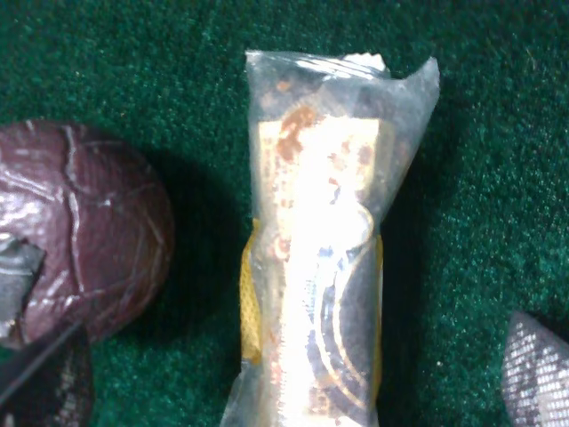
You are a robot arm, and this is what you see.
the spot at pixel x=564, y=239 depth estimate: 0.15 m
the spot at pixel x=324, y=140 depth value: 0.12 m
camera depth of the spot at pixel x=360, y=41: 0.15 m
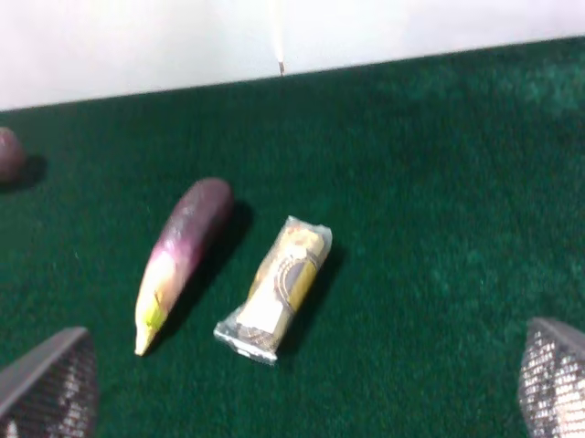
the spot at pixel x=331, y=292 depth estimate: 0.45 m
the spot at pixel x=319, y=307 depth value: 0.45 m
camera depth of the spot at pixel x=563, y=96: 0.58 m
